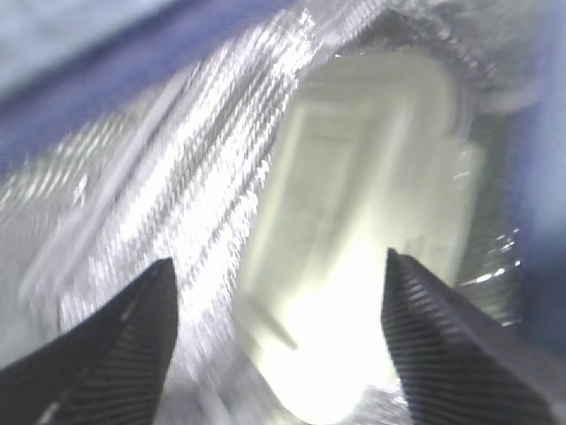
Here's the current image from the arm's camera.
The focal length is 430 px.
the surface at [400, 311] observed depth: 4 inches
the surface at [509, 274] depth estimate: 8 inches
the surface at [444, 352] camera distance: 3 inches
Euclidean the surface at [509, 274]–the surface at [430, 289]: 5 inches
